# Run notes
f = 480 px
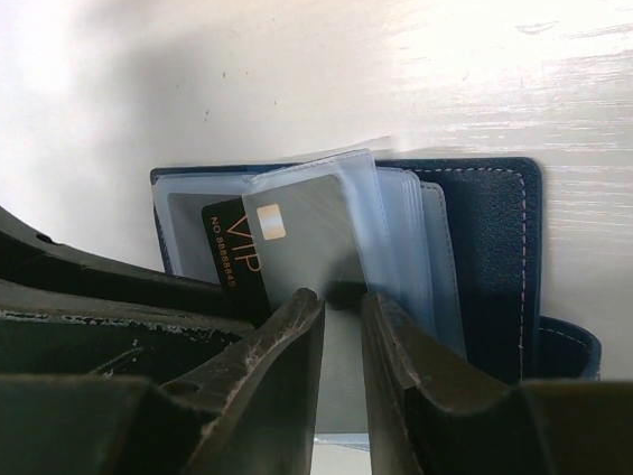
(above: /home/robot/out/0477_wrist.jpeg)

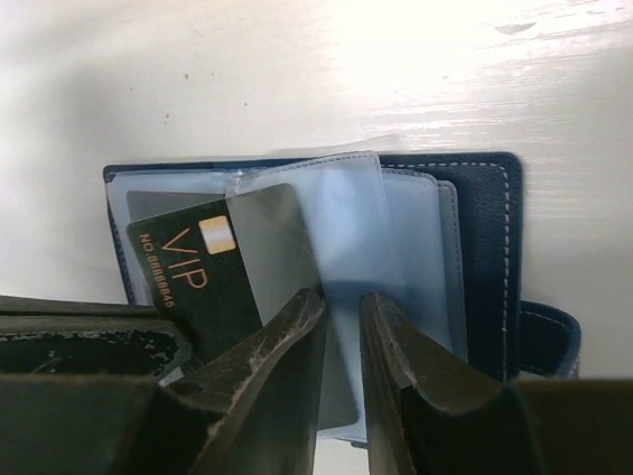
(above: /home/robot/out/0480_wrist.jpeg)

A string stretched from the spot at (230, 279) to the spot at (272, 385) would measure 3.2 in.
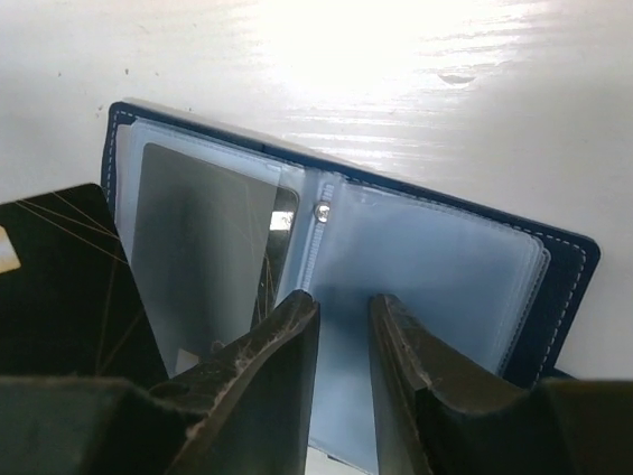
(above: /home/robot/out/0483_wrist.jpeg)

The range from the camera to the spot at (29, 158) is 7.4 in.
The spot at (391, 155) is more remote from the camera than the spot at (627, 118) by 0.9 in.
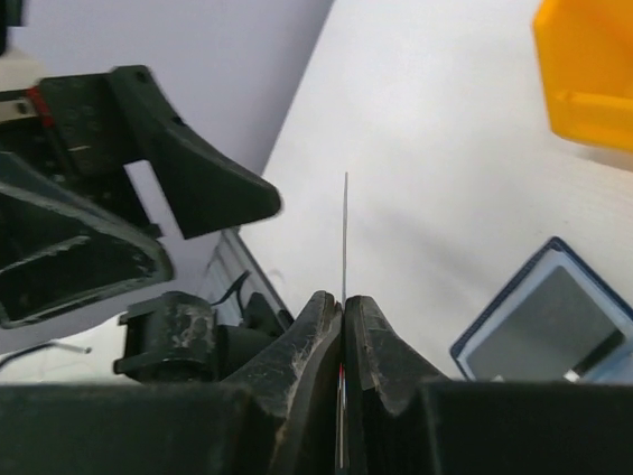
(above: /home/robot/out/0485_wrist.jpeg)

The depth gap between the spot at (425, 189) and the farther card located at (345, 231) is 3.1 in.
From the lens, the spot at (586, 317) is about 9.4 in away.
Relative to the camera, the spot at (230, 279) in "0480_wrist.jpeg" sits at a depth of 6.1 in.
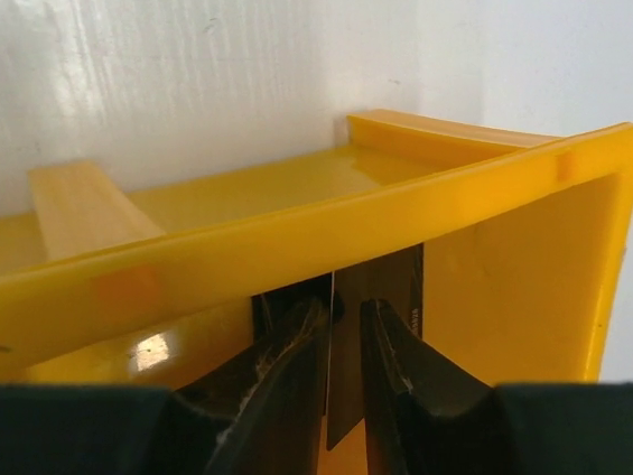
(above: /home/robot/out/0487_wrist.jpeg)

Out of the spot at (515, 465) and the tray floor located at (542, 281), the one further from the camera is the tray floor located at (542, 281).
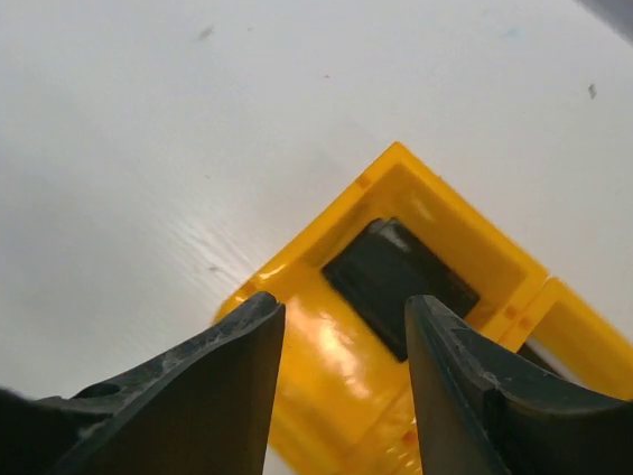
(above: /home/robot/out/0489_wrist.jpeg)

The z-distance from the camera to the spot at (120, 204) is 13.9 in.
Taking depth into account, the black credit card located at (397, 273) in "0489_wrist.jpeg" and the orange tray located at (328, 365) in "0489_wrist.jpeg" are 3.0 in apart.
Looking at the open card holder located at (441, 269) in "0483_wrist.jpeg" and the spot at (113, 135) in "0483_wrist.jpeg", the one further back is the spot at (113, 135) in "0483_wrist.jpeg".
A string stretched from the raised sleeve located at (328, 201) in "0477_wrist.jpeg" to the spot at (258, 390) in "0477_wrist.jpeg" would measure 3.1 in.
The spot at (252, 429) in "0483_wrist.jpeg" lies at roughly 2.5 in from the camera.
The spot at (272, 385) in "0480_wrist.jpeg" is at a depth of 3.1 in.
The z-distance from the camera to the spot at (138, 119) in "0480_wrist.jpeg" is 7.3 in.
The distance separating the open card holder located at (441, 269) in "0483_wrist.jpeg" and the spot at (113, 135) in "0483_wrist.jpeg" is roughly 4.7 in.
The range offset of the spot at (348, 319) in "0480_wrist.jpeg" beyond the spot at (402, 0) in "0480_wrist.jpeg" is 1.0 in.
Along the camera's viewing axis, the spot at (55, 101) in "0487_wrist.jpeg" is 4.6 in out.
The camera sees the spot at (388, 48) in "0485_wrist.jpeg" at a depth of 19.1 in.
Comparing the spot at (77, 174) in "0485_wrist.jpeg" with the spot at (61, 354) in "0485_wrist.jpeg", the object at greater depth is the spot at (61, 354) in "0485_wrist.jpeg".
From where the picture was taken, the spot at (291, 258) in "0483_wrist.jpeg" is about 6.1 in away.
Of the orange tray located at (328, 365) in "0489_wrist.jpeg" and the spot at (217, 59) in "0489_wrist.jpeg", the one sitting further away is the spot at (217, 59) in "0489_wrist.jpeg".
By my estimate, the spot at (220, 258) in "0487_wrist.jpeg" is 2.5 in from the camera.
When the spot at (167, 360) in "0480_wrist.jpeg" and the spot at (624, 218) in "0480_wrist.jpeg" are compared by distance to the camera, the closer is the spot at (624, 218) in "0480_wrist.jpeg".
